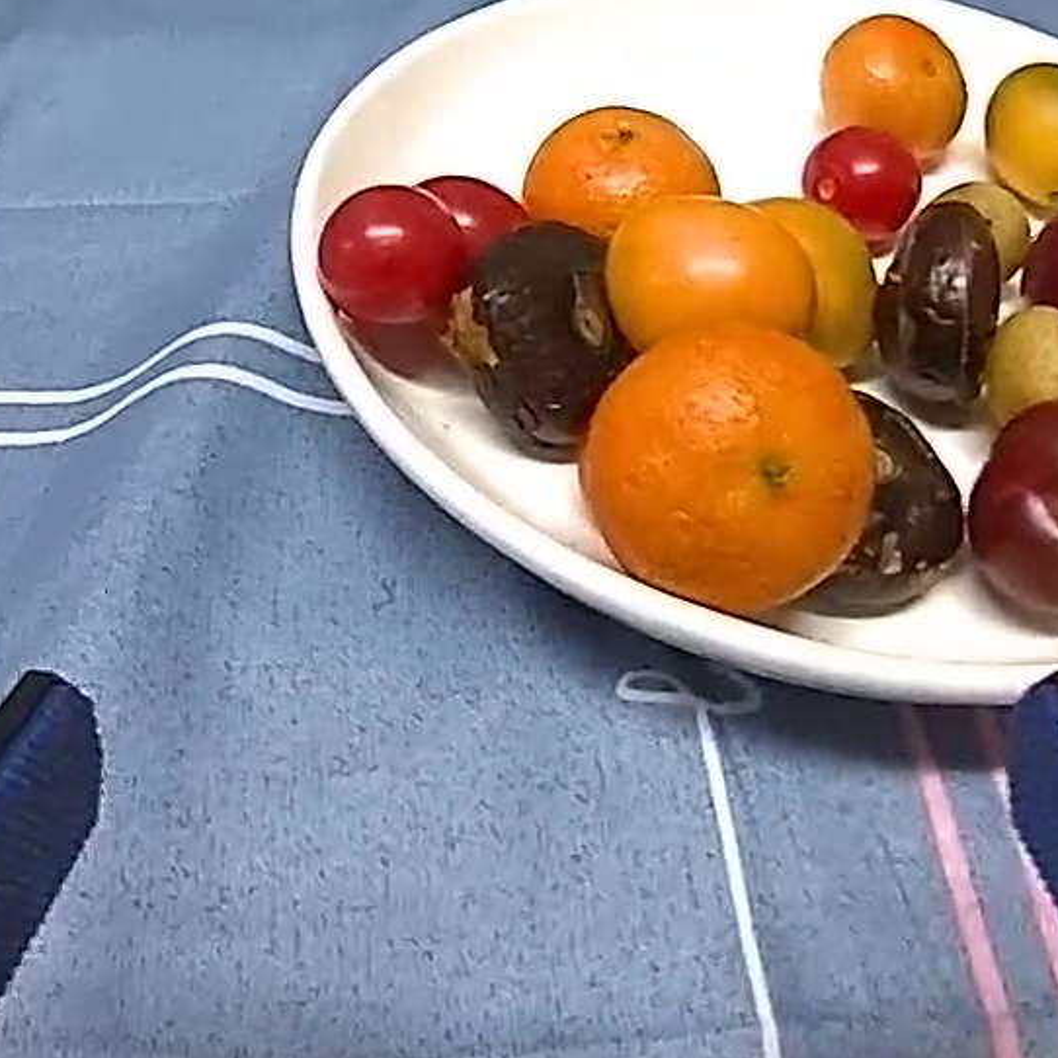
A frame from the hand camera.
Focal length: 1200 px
Suppose the red tomato @ column 389, row 246 and the orange fruit @ column 725, row 457 switched positions. On which side of the orange fruit @ column 725, row 457 would the red tomato @ column 389, row 246 then be, right or left?
=> right
If sunlight bounced off a mirror at the red tomato @ column 389, row 246 and landed on the orange fruit @ column 725, row 457, which way in the frame would the reflected light travel, right or left?
=> right
Reading the image from its top edge downward, does the orange fruit @ column 725, row 457 come after the red tomato @ column 389, row 246?
=> yes
